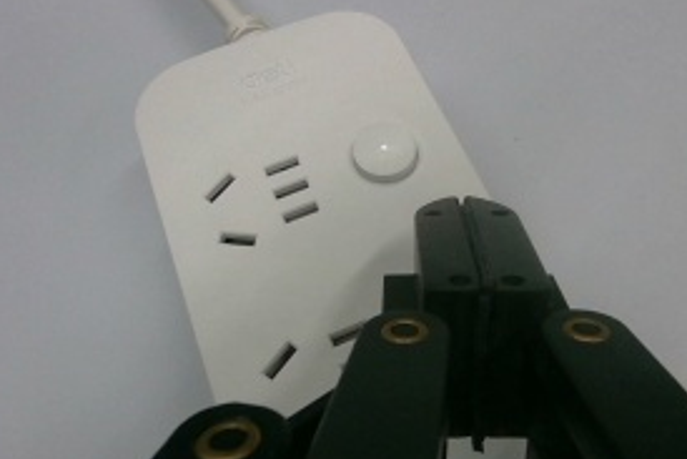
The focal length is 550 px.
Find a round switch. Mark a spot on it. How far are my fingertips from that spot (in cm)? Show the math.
Where the fingertips would meet: at (447, 250), depth: about 10.8 cm
Round switch: at (384, 151), depth: about 12.4 cm
Ahead = object depth - fingertip depth = 12.4 - 10.8 = 1.6 cm
Right of the fingertips: about -1.4 cm
Down from the fingertips: about -2.3 cm
Distance = sqrt(ahead^2 + right^2 + down^2) = sqrt(1.6^2 + (-1.4)^2 + (-2.3)^2) = 3.1 cm
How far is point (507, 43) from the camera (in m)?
0.175
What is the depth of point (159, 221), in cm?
15.3
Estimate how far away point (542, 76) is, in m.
0.170
